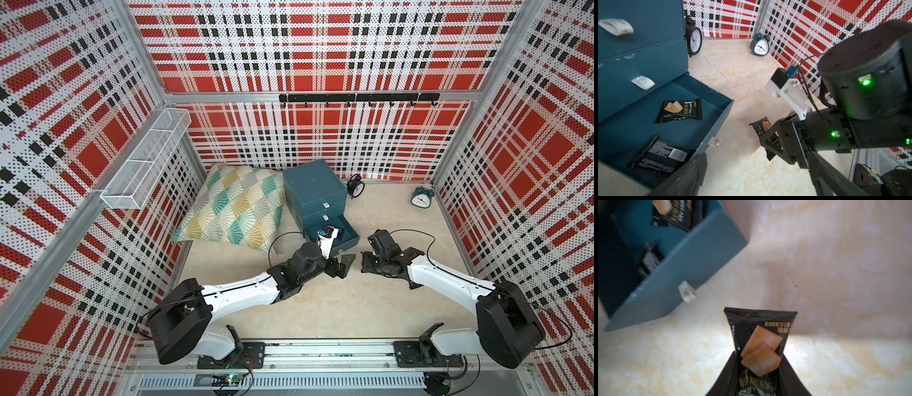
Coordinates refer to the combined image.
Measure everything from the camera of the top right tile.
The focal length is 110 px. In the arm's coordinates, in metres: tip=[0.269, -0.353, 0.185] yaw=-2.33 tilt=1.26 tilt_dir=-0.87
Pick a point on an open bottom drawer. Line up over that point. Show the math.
Open bottom drawer: at (716, 122)
Where the gripper would land: (725, 188)
Error right in the image: about -0.044 m
Error up in the image: about 0.085 m
Image right, in the arm's axes = (cos(yaw), sin(yaw)) = (cos(-2.33), sin(-2.33)) = (-0.688, -0.725)
Image up, in the arm's axes = (-sin(yaw), cos(yaw)) = (0.725, -0.688)
Move = error right * image right + error up * image up = -0.044 * (-0.688, -0.725) + 0.085 * (0.725, -0.688) = (0.092, -0.027) m
Goal = tip + move = (0.269, -0.353) + (0.092, -0.027) = (0.361, -0.380) m
Length of the move = sqrt(0.092^2 + (-0.027)^2) = 0.096 m
Lined up already (within 0.02 m)? 0.096 >= 0.02, so no
